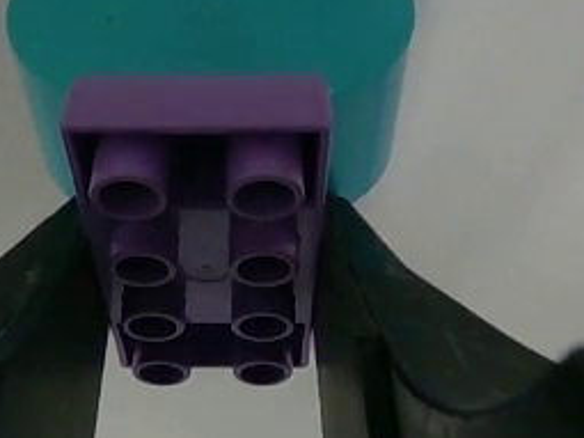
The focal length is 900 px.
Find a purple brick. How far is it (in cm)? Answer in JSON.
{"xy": [200, 170], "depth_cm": 11.1}
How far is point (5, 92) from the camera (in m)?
0.187
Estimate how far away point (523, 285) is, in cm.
24.5
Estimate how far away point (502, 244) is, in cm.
23.1
